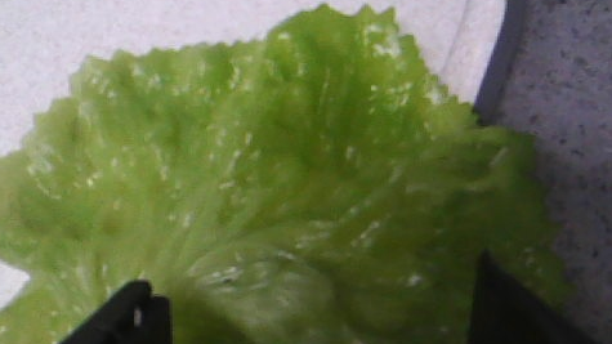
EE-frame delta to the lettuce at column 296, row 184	0.5 centimetres left / 1.6 centimetres up / 2.8 centimetres forward
